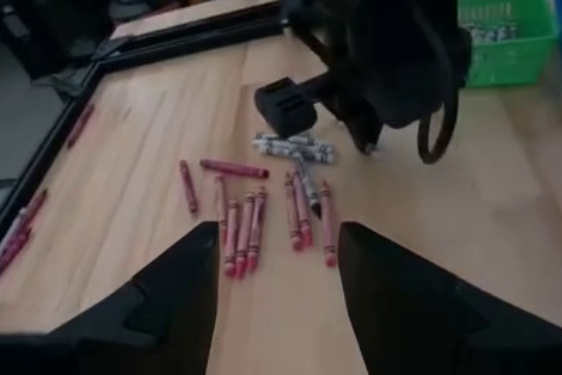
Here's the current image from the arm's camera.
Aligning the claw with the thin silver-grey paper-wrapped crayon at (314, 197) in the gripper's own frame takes 5cm right and 11cm down.
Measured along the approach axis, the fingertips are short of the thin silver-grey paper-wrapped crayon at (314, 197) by 27cm.
